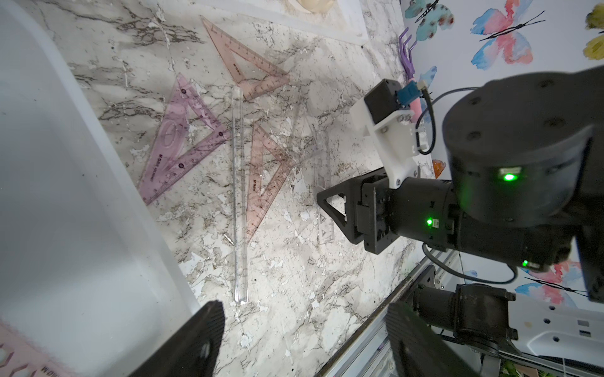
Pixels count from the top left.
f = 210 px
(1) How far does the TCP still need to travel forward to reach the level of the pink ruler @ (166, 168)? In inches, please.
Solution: The pink ruler @ (166, 168) lies ahead of the gripper tips, along the gripper axis, by 5 inches.
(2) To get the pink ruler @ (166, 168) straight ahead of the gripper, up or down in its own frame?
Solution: To aim directly at the pink ruler @ (166, 168), the end effector must shift, in its own frame, up.
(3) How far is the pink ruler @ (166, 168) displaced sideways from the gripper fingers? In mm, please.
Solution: The horizontal offset in the image from the tool tip to the pink ruler @ (166, 168) is 122 millimetres left.
